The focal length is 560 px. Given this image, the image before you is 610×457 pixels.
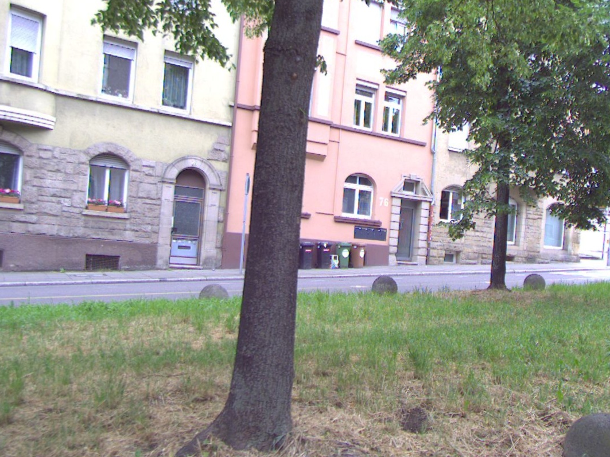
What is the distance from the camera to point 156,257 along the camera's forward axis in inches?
704

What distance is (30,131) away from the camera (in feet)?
53.0

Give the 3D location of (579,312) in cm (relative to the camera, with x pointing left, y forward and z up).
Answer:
(-379, 770, -112)

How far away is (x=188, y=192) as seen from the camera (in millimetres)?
18699

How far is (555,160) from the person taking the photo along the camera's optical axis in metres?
9.83

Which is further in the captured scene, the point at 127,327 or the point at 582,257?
the point at 582,257

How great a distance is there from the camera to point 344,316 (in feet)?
24.6

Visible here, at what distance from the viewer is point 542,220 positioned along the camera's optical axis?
28.0m

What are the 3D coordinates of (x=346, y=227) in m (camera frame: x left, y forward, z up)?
(-1.56, 21.42, 0.04)

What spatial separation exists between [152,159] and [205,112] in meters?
2.36

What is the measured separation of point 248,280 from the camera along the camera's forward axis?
3.24 metres

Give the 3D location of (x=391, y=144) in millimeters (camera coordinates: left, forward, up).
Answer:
(-3403, 22353, 3212)

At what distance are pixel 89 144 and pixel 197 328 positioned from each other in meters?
12.3

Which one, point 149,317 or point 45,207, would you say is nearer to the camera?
point 149,317

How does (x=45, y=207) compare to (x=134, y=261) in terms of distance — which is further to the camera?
(x=134, y=261)

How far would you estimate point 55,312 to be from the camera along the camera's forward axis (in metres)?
6.68

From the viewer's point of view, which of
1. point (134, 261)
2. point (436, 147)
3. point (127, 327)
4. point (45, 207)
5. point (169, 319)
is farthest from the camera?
point (436, 147)

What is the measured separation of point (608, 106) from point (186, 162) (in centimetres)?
1286

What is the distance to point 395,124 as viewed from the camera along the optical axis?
22.6 meters

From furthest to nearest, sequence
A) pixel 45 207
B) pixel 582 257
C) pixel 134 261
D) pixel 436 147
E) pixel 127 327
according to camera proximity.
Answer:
pixel 582 257 → pixel 436 147 → pixel 134 261 → pixel 45 207 → pixel 127 327

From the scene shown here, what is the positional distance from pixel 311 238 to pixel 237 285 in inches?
671

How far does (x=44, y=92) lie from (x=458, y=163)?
1605 cm

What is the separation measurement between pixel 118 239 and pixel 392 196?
10.6 meters
